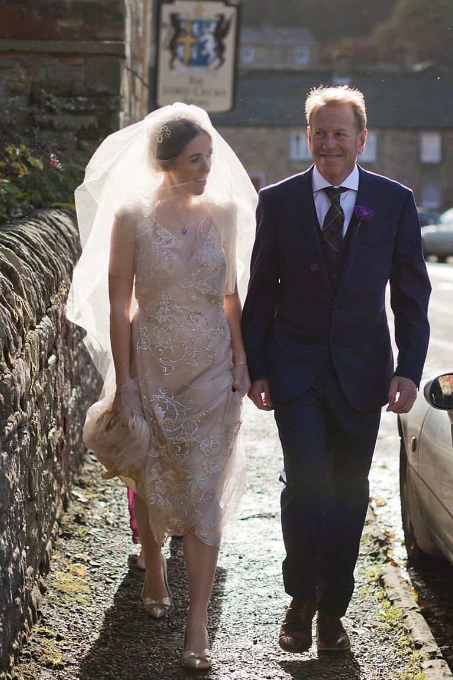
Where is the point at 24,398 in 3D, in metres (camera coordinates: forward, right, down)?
(4.00, -0.81, 0.23)

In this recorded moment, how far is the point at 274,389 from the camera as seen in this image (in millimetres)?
4055

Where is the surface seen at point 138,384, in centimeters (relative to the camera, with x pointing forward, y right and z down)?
(417, -37, 19)

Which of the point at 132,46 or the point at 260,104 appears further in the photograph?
the point at 260,104

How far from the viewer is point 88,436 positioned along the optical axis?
4.33 m

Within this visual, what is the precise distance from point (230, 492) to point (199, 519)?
0.24 m

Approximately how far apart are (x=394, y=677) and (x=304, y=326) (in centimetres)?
145

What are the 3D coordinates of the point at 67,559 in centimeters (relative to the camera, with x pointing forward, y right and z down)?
(504, -81, 111)

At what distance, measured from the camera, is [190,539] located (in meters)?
4.05

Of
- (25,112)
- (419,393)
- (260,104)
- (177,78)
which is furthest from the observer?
(260,104)

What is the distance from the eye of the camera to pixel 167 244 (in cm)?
406

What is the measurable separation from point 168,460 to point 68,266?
2021 mm

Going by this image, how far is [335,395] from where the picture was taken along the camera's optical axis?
403 cm

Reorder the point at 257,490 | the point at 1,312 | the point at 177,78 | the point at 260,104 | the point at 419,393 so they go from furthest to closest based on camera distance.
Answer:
the point at 260,104 > the point at 177,78 > the point at 257,490 > the point at 419,393 > the point at 1,312

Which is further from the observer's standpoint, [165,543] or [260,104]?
[260,104]

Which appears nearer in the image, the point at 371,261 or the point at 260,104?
the point at 371,261

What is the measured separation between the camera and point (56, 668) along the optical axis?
151 inches

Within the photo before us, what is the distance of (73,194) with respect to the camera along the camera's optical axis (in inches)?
318

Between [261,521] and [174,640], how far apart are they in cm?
187

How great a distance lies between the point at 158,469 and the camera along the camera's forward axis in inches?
163

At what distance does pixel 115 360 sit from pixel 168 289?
0.37m

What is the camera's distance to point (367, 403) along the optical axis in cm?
406

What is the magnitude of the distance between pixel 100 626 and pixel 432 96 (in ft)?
178
